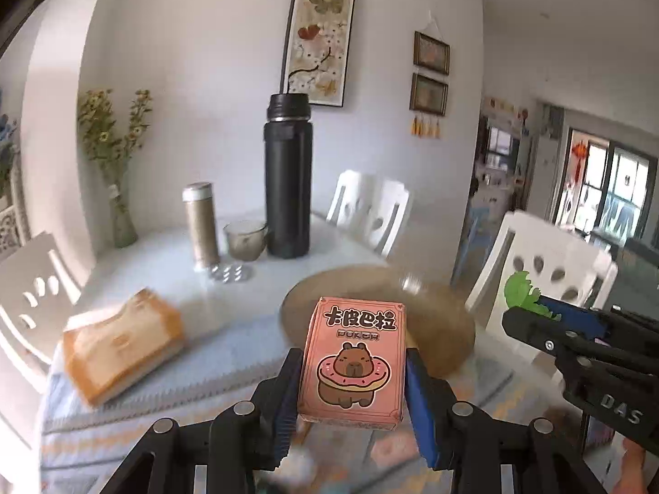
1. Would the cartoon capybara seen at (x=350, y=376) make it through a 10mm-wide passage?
Nope
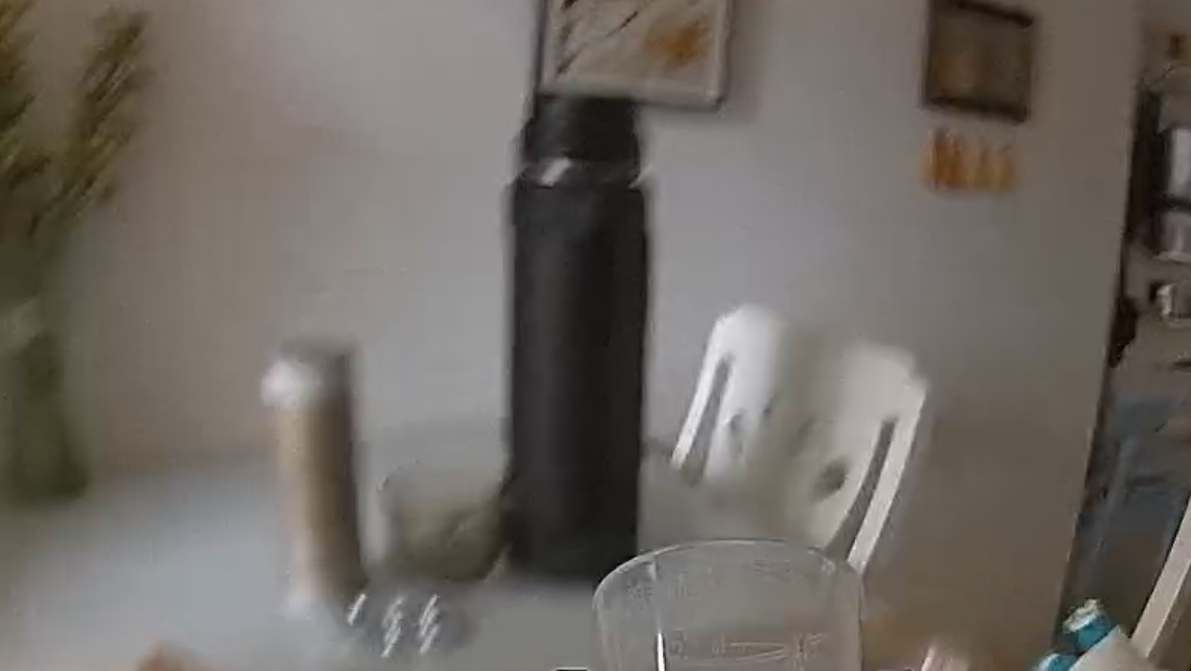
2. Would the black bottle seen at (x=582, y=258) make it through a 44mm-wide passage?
Nope
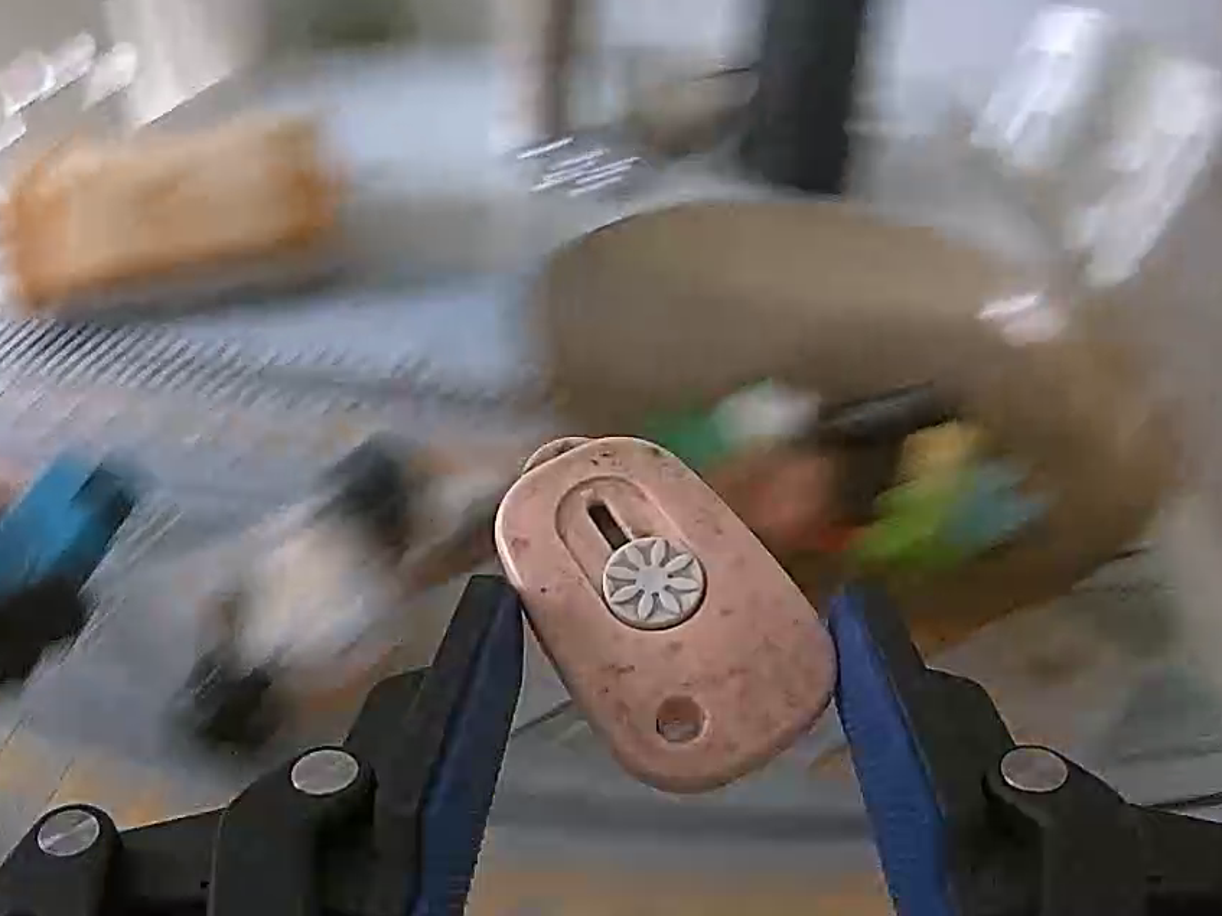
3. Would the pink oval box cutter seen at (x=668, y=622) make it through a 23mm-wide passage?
Nope
